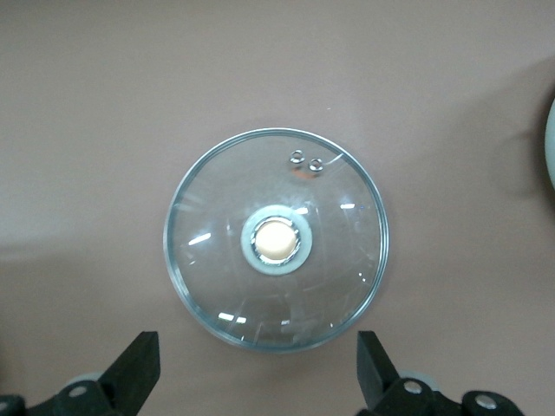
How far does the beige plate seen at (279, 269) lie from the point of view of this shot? Not found.
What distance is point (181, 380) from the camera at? 362 millimeters.
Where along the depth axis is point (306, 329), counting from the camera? 365 millimeters.
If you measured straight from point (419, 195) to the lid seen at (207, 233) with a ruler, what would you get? 236 millimeters.
